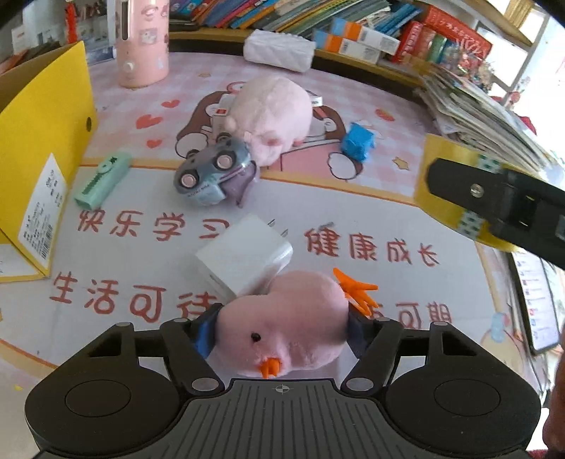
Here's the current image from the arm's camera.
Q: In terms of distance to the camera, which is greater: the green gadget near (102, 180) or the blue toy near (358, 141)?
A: blue toy
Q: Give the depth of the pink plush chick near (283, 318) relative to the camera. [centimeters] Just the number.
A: 11.4
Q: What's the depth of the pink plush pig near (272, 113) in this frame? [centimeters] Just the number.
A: 19.6
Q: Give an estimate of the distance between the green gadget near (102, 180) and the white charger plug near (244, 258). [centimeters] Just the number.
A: 14.7
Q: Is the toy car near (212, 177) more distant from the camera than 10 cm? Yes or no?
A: Yes.
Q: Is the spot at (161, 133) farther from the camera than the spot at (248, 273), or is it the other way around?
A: spot at (161, 133)
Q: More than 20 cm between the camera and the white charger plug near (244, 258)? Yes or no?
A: No.
